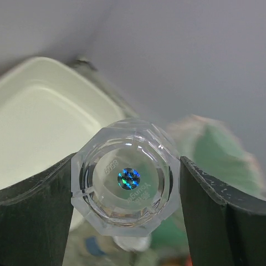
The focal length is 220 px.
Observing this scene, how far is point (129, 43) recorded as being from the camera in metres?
0.636

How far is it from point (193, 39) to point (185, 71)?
0.282 feet

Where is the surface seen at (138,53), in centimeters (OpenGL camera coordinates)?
(1.6, 23.4, -63.9)

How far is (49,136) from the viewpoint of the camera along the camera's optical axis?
52.0 cm

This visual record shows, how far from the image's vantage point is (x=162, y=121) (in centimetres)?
72.7

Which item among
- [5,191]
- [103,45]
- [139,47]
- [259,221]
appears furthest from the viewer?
[103,45]

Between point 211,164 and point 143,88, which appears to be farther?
point 143,88

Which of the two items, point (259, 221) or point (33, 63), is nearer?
point (259, 221)

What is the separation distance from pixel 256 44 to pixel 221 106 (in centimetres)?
17.7

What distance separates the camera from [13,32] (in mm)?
394

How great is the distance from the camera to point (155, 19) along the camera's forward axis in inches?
22.30

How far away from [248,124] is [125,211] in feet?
1.872

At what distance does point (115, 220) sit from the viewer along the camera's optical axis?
0.130 m

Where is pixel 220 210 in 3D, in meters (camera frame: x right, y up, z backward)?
(0.028, -0.025, -0.069)

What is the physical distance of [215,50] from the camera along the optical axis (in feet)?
1.759

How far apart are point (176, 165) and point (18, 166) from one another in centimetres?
41.3

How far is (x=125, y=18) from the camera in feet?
1.978
